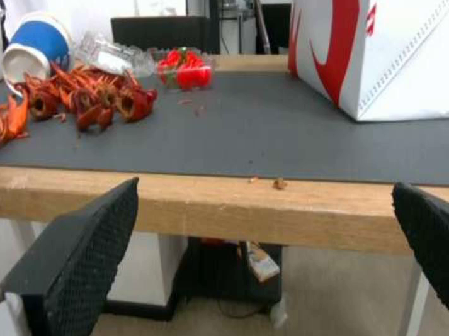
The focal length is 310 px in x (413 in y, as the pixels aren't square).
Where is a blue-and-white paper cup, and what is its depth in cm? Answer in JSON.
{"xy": [41, 41], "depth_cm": 46.0}
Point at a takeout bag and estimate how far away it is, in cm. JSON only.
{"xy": [406, 33], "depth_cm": 30.4}
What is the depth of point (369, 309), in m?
1.231
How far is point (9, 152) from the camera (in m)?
0.282
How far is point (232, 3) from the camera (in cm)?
189.3
